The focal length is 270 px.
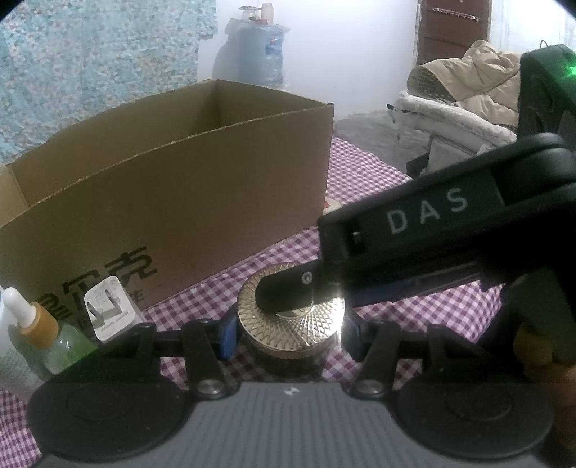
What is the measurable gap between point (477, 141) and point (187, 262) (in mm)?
613

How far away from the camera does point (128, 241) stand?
13.3 cm

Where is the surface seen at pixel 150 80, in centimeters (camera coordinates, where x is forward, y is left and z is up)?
(102.0, 72.7, 85.6)

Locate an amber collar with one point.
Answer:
[39, 324]

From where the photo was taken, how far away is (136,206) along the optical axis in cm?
12.6

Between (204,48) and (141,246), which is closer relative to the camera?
(141,246)

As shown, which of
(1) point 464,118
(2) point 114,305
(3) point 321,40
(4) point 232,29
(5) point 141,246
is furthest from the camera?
(3) point 321,40

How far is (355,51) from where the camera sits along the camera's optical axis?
1.707 metres

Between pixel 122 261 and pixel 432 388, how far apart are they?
16.3 cm

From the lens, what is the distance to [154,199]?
0.131 m

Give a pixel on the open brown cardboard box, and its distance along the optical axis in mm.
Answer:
(180, 202), 143 mm

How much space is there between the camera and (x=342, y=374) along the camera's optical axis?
138 mm

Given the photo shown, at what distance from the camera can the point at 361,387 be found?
6.0cm

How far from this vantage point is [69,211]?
0.323 feet

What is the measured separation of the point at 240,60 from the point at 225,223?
1.478m

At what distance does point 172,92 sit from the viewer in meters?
0.271

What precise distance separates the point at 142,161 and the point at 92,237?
0.166 ft

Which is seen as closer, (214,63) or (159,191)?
(159,191)

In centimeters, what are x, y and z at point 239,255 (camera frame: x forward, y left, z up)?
(20.3, 4.1, -0.6)

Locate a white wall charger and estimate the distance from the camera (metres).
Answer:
[108,310], 0.118 metres

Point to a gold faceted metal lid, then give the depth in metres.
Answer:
[317, 326], 0.116 metres
